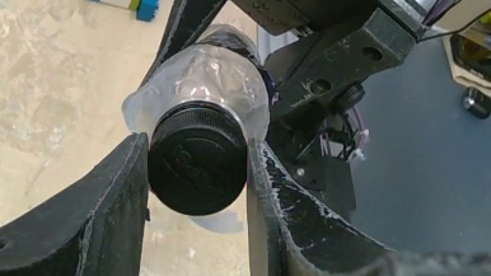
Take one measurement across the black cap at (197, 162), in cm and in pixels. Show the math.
Actual span ≈ 3.6 cm
Edge pixels: (197, 102), (197, 215)
Span in the image = 215 − 102 = 113 px
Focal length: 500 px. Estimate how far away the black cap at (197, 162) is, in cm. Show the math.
Depth = focal length × actual span / span in the image = 500 × 3.6 / 113 = 15.9 cm
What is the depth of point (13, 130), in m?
0.491
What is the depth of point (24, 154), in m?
0.480
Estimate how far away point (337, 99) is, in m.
0.535
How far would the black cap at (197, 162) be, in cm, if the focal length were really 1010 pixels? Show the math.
Depth = focal length × actual span / span in the image = 1010 × 3.6 / 113 = 32.2 cm
